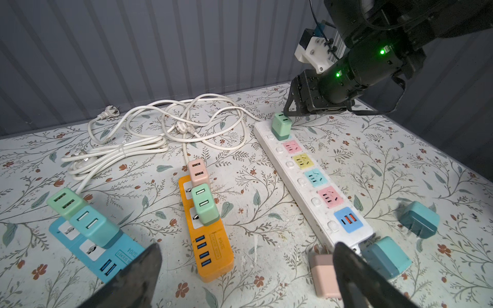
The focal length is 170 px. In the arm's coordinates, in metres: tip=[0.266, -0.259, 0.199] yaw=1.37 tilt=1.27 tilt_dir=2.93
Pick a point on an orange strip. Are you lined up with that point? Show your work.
Orange strip: at (210, 253)
Where the gripper would land if lowered vertically: (237, 306)
Offset right in the picture ≈ -0.040 m
Offset up in the picture ≈ 0.049 m
Picture right, in the arm's axes = (cos(yaw), sin(yaw)) = (cos(1.37), sin(1.37)) = (0.199, 0.980)
Picture up, in the arm's axes = (-sin(yaw), cos(yaw)) = (-0.980, 0.199)
Move = offset right × picture right + offset up × picture up = -0.040 × (0.199, 0.980) + 0.049 × (-0.980, 0.199) = (-0.056, -0.029) m
Target = tip + move = (0.266, -0.259) + (-0.056, -0.029) = (0.210, -0.288) m
Distance to move = √((-0.056)² + (-0.029)²) = 0.063 m
Lined up (within 0.02 m)? 0.063 ≥ 0.02, so no
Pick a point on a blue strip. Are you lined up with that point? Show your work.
Blue strip: at (111, 256)
Where the gripper would land if lowered vertically: (237, 306)
Offset right in the picture ≈ -0.167 m
Offset up in the picture ≈ 0.045 m
Picture right, in the arm's axes = (cos(yaw), sin(yaw)) = (cos(1.37), sin(1.37)) = (0.199, 0.980)
Picture up, in the arm's axes = (-sin(yaw), cos(yaw)) = (-0.980, 0.199)
Move = offset right × picture right + offset up × picture up = -0.167 × (0.199, 0.980) + 0.045 × (-0.980, 0.199) = (-0.077, -0.155) m
Target = tip + move = (0.266, -0.259) + (-0.077, -0.155) = (0.189, -0.414) m
Distance to move = √((-0.077)² + (-0.155)²) = 0.173 m
Lined up (within 0.02 m)? 0.173 ≥ 0.02, so no
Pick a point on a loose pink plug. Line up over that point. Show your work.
Loose pink plug: at (324, 275)
Where the gripper would land if lowered vertically: (237, 306)
Offset right in the picture ≈ 0.118 m
Offset up in the picture ≈ 0.029 m
Picture right, in the arm's axes = (cos(yaw), sin(yaw)) = (cos(1.37), sin(1.37)) = (0.199, 0.980)
Picture up, in the arm's axes = (-sin(yaw), cos(yaw)) = (-0.980, 0.199)
Move = offset right × picture right + offset up × picture up = 0.118 × (0.199, 0.980) + 0.029 × (-0.980, 0.199) = (-0.005, 0.121) m
Target = tip + move = (0.266, -0.259) + (-0.005, 0.121) = (0.261, -0.138) m
Distance to move = √((-0.005)² + 0.121²) = 0.121 m
Lined up already (within 0.02 m)? 0.121 ≥ 0.02, so no
